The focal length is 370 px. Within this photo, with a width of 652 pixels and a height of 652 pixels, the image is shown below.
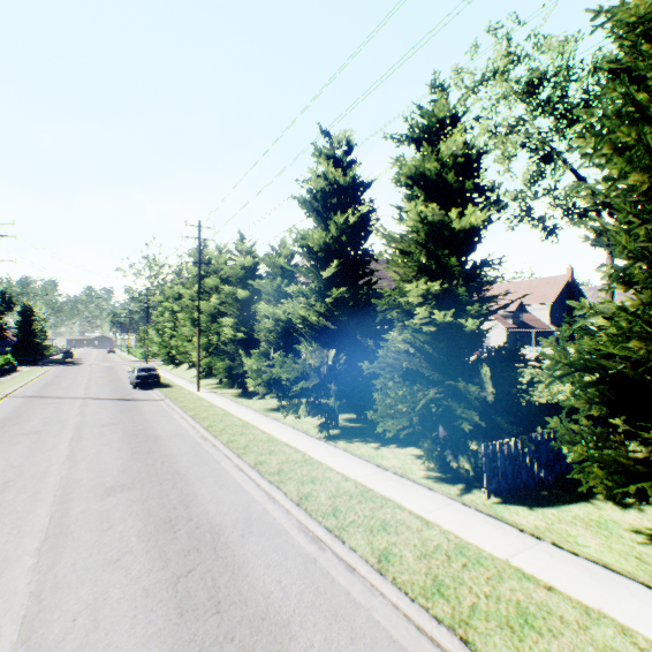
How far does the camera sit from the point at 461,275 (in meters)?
9.68

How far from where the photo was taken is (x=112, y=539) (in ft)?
21.8

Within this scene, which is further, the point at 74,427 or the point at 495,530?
the point at 74,427

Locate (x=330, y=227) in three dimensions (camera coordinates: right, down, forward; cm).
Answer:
(14, -372, 1382)

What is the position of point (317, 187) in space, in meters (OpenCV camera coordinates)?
(-0.35, -5.43, 14.31)

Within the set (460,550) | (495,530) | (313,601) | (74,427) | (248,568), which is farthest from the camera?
(74,427)

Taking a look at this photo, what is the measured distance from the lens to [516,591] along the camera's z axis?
5.30 metres

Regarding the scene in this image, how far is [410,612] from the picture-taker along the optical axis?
16.0 ft

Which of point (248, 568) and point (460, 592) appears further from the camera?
point (248, 568)

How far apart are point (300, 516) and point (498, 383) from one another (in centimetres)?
550

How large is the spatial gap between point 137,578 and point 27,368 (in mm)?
55396

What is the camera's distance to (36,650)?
4.24 meters

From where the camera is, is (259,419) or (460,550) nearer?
(460,550)

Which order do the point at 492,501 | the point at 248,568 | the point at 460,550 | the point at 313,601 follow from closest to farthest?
the point at 313,601
the point at 248,568
the point at 460,550
the point at 492,501

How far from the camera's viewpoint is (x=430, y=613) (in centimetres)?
484

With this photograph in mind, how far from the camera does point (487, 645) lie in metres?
4.36

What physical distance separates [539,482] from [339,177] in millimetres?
11765

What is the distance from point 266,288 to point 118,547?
14035mm

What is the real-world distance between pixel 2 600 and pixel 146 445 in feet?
25.7

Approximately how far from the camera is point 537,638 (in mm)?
4476

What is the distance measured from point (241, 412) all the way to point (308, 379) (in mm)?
5592

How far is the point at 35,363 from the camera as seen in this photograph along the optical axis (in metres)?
56.9

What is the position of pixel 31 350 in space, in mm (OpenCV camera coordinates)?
(-48786, 4017, 59258)
